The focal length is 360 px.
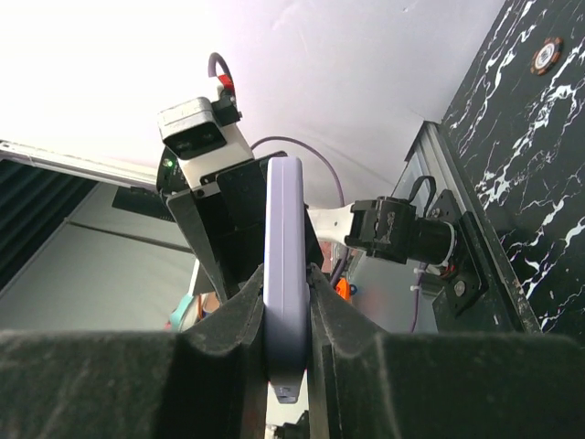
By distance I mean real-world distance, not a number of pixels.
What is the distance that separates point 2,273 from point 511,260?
3.345 m

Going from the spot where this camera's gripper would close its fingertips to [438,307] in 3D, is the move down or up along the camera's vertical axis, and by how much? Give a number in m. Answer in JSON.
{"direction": "down", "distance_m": 0.100}

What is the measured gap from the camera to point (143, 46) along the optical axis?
26.41 inches

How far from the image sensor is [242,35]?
0.639 m

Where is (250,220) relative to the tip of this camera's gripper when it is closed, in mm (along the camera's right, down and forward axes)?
(-33, -22, 147)

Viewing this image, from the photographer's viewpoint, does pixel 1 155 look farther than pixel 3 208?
No

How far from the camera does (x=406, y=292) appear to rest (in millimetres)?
626

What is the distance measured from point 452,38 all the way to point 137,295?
286.1 cm

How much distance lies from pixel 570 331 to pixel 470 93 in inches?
15.64

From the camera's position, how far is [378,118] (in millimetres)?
713

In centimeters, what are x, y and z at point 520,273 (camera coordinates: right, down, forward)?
(23.3, 5.1, 36.3)

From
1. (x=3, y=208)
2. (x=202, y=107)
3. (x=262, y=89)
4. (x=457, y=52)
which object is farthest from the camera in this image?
(x=3, y=208)

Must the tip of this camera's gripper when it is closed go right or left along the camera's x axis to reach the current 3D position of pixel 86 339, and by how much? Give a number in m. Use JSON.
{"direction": "left", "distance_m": 0.019}

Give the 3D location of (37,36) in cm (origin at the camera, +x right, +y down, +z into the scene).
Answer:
(-49.2, -35.9, 68.1)

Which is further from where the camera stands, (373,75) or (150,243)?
(150,243)

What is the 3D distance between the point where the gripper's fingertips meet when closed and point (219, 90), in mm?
173

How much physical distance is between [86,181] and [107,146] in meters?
3.085

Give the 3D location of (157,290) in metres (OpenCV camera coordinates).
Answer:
(-1.107, 0.550, 2.923)

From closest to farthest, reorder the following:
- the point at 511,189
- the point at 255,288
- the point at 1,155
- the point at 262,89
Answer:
1. the point at 255,288
2. the point at 511,189
3. the point at 262,89
4. the point at 1,155

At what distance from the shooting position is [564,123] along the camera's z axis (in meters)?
0.350

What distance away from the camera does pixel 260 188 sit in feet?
0.945

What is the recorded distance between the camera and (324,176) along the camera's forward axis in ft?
2.679

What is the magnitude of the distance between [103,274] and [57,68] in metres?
2.579

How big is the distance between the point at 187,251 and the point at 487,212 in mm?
3048

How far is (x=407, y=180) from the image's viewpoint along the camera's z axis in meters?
0.751

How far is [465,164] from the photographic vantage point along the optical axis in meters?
0.524

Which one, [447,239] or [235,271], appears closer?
[235,271]
